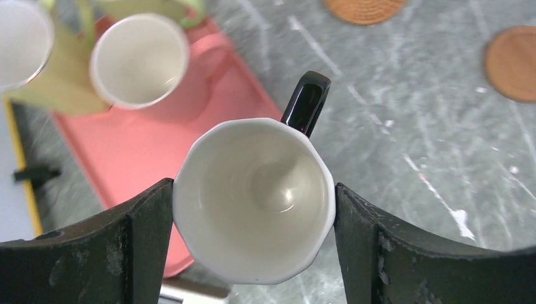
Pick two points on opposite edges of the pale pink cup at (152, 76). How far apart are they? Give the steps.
True size ≈ 8.2 cm
Edges: (141, 113), (170, 20)
Size in pixels = √((170 − 141)² + (113 − 20)²) = 97 px
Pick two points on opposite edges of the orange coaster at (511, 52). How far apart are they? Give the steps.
True size ≈ 8.2 cm
Edges: (510, 28), (510, 98)
Size in pixels = 98 − 28 = 70 px
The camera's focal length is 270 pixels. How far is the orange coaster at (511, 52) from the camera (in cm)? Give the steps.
Distance = focal length × true size ÷ size in pixels = 270 × 8.2 ÷ 70 = 31.6 cm
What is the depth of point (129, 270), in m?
0.092
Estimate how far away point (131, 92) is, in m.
0.259
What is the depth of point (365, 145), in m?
0.308
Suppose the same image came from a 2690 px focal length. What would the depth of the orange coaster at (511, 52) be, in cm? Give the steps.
Distance = focal length × true size ÷ size in pixels = 2690 × 8.2 ÷ 70 = 315.1 cm
